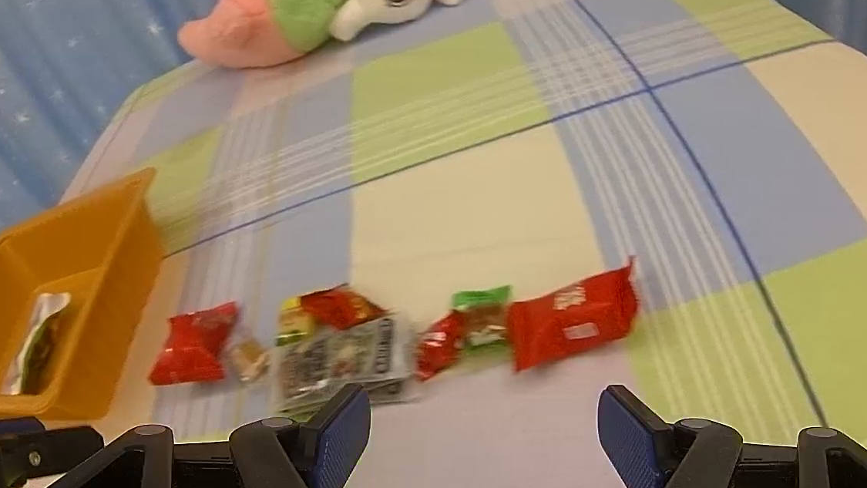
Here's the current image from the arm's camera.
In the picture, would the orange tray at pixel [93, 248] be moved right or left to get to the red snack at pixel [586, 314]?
right

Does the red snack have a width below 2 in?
yes

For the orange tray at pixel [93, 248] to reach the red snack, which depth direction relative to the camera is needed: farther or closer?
closer

